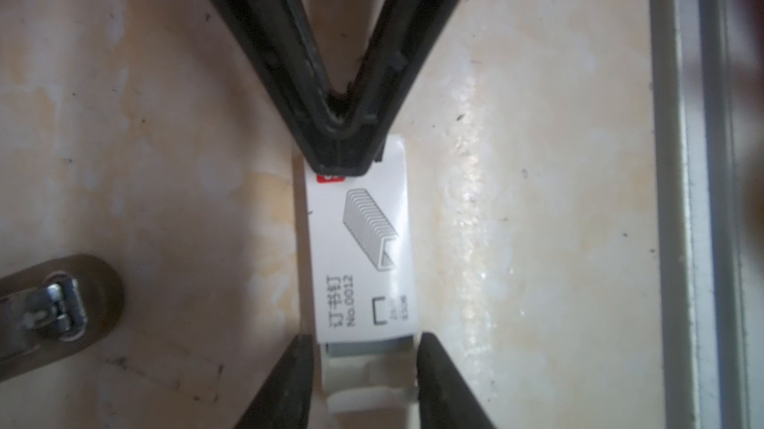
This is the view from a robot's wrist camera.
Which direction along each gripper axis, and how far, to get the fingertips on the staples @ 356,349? The fingertips will meet the staples @ 356,349 after a gripper-frame move of 1 millimetre to the left, 5 millimetres up and 1 millimetre back.
